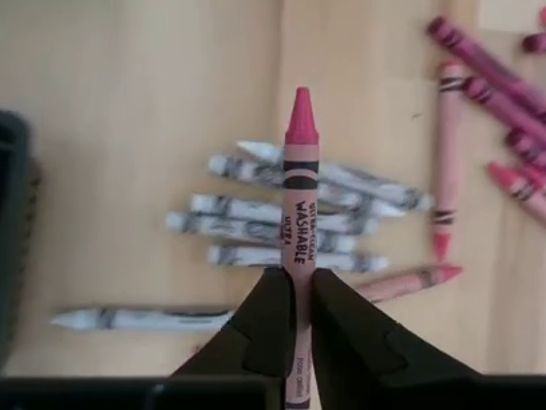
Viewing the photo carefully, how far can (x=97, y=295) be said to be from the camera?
0.185 meters

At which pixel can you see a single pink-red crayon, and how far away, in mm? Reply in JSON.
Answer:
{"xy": [296, 186], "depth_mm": 100}

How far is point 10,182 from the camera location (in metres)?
0.132

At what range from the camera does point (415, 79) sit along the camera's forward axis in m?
0.204

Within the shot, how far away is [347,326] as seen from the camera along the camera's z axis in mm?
75

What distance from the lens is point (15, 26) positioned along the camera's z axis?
177mm

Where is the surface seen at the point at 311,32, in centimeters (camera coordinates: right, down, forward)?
(1.7, -7.7, 19.6)

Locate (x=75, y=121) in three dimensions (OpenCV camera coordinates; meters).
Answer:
(-0.083, -0.035, 0.181)

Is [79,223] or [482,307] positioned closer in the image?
[79,223]

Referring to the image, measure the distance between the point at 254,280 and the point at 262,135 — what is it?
0.212 ft

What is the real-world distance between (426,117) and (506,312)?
4.10 inches

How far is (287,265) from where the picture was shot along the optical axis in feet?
0.337

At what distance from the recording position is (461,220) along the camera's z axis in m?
0.210

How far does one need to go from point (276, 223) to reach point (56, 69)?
4.44 inches

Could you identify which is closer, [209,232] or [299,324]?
[299,324]

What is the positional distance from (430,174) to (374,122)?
0.037 meters

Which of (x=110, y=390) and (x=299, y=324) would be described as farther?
(x=299, y=324)

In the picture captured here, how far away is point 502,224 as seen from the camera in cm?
21.3
